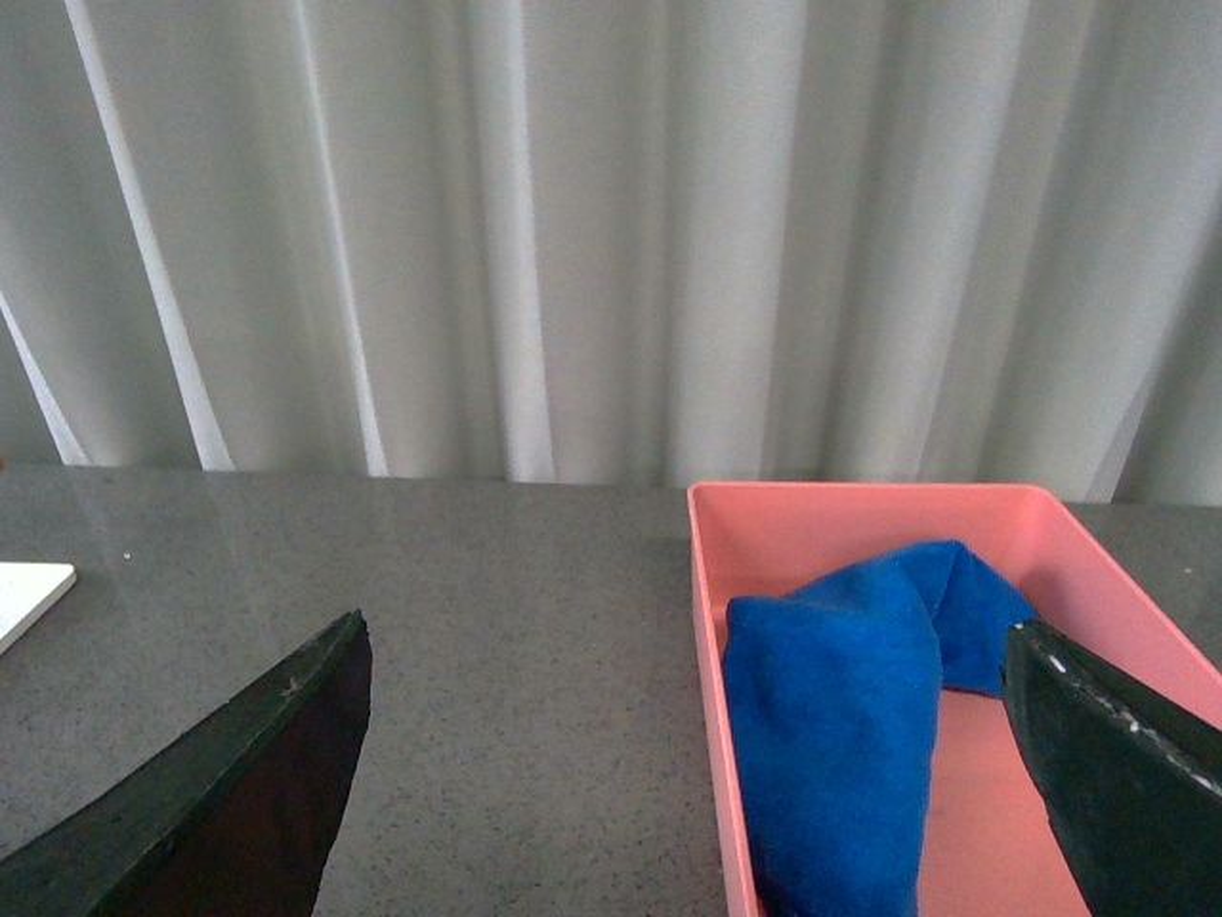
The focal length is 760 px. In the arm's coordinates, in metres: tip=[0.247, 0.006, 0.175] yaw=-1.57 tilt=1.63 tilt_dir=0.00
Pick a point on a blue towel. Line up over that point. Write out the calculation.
Blue towel: pixel (839, 715)
Where the gripper would land: below the image
Gap right in the image ≈ 0.102 m
Gap up in the image ≈ 0.207 m
Image right, in the arm's axes = (cos(yaw), sin(yaw)) = (cos(-1.57), sin(-1.57)) = (0.001, -1.000)
Image up, in the arm's axes = (-sin(yaw), cos(yaw)) = (1.000, 0.001)
Move = gap right * image right + gap up * image up = 0.102 * (0.001, -1.000) + 0.207 * (1.000, 0.001) = (0.207, -0.102) m
New position = tip + move = (0.247, 0.006) + (0.207, -0.102) = (0.454, -0.096) m
Length of the move = sqrt(0.207^2 + (-0.102)^2) = 0.231 m
Lined up to begin with (within 0.02 m)? 0.231 >= 0.02, so no
